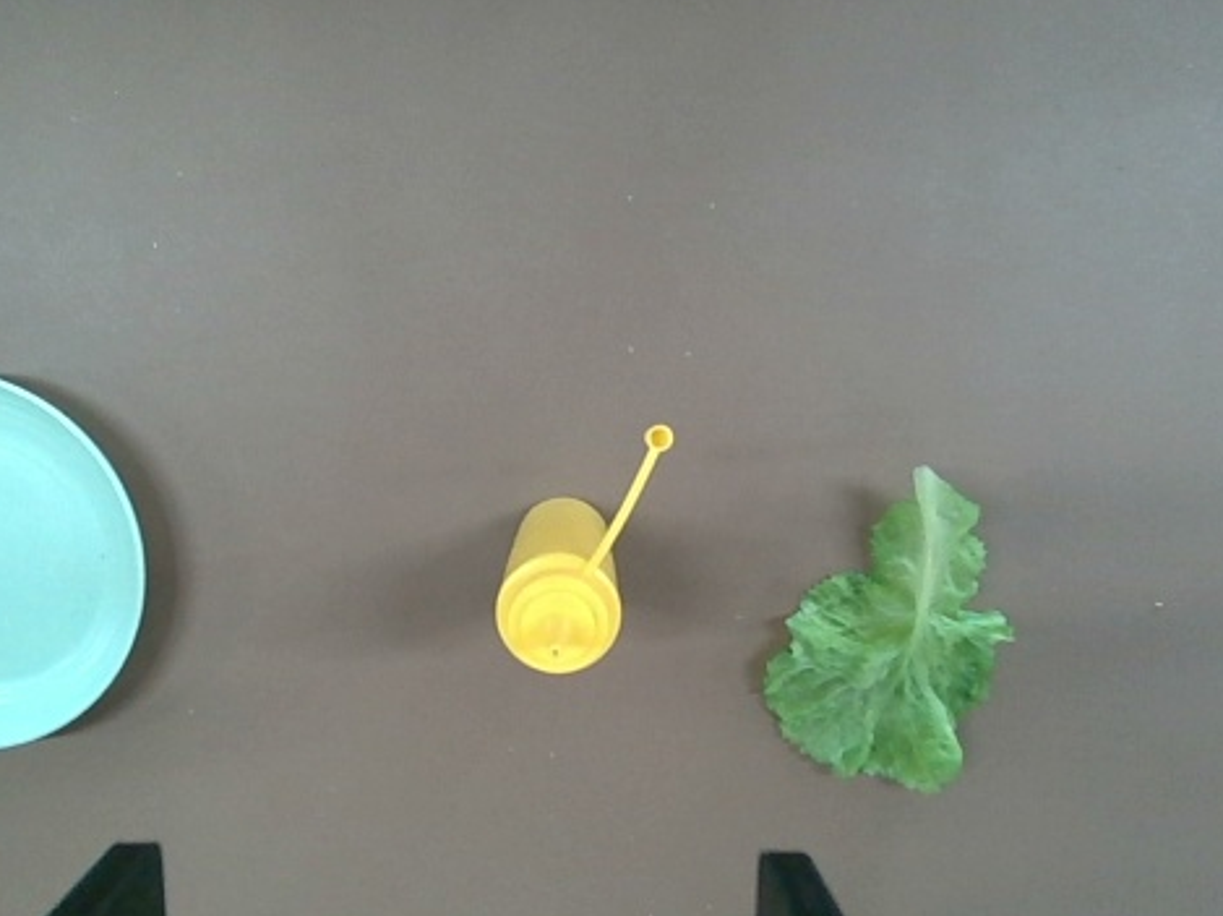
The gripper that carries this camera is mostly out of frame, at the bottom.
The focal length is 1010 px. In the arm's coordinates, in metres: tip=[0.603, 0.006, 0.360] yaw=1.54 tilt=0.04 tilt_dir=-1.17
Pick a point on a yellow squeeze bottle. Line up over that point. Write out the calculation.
Yellow squeeze bottle: at (561, 604)
Spot straight below the gripper: (524, 586)
Error right in the picture ≈ 0.014 m
Error up in the picture ≈ -0.005 m
Picture right, in the arm's axes = (cos(yaw), sin(yaw)) = (cos(1.54), sin(1.54)) = (0.031, 1.000)
Picture up, in the arm's axes = (-sin(yaw), cos(yaw)) = (-1.000, 0.031)
Move = error right · picture right + error up · picture up = 0.014 · (0.031, 1.000) + (-0.005) · (-1.000, 0.031) = (0.005, 0.014) m
Goal = tip + move = (0.603, 0.006) + (0.005, 0.014) = (0.608, 0.020) m
Length of the move = √(0.005² + 0.014²) = 0.015 m
Lined up already (within 0.02 m)? 0.015 < 0.02, so yes
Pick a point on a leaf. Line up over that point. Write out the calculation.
Leaf: at (874, 682)
Spot straight below the gripper: (524, 586)
Error right in the picture ≈ 0.172 m
Error up in the picture ≈ -0.079 m
Picture right, in the arm's axes = (cos(yaw), sin(yaw)) = (cos(1.54), sin(1.54)) = (0.031, 1.000)
Picture up, in the arm's axes = (-sin(yaw), cos(yaw)) = (-1.000, 0.031)
Move = error right · picture right + error up · picture up = 0.172 · (0.031, 1.000) + (-0.079) · (-1.000, 0.031) = (0.084, 0.170) m
Goal = tip + move = (0.603, 0.006) + (0.084, 0.170) = (0.687, 0.176) m
Length of the move = √(0.084² + 0.170²) = 0.190 m
Lined up already (within 0.02 m)? 0.190 ≥ 0.02, so no
